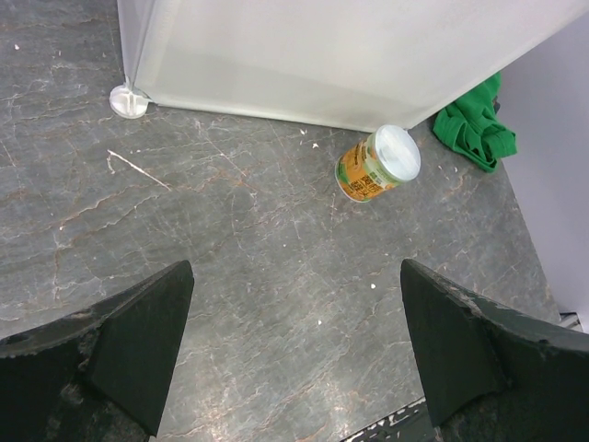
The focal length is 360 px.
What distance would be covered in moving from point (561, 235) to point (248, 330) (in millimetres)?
701

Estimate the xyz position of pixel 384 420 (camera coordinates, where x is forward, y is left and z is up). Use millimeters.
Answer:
(415, -98, -233)

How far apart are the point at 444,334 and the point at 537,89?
84.4 centimetres

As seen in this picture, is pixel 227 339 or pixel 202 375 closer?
pixel 202 375

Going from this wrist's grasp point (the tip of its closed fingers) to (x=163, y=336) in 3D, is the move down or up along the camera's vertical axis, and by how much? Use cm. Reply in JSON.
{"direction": "down", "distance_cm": 1.8}

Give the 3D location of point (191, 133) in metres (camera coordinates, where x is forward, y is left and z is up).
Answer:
(0.397, 0.120, 0.096)

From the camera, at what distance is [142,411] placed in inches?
3.94

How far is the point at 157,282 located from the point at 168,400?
246mm

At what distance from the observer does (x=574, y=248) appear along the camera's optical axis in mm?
716

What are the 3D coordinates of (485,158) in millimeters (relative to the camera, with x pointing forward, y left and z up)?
(682, -355, 118)

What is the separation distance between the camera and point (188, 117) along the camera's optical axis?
0.401 metres

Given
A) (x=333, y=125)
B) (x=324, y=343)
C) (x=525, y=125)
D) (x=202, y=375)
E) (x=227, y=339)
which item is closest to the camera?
(x=202, y=375)

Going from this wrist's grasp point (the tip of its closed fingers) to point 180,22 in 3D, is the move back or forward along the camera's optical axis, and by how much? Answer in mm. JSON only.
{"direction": "forward", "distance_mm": 131}

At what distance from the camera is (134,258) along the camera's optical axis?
32.8 cm

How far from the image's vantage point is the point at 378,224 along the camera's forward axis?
1.666 ft

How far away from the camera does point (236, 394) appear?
338mm

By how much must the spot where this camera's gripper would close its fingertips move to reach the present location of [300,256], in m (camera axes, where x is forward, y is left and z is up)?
(0.274, -0.003, -0.023)

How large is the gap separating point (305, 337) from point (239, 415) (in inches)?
4.02

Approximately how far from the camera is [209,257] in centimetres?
36.5

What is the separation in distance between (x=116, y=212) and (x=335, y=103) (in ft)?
0.925

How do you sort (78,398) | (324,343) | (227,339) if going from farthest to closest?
(324,343), (227,339), (78,398)

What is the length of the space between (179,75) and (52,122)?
0.401ft

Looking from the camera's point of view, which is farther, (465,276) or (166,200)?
(465,276)

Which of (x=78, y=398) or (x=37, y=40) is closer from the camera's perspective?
(x=78, y=398)

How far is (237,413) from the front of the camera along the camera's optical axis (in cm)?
33.4

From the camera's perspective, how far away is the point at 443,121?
63.7cm

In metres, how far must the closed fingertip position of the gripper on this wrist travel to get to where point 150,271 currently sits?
0.230
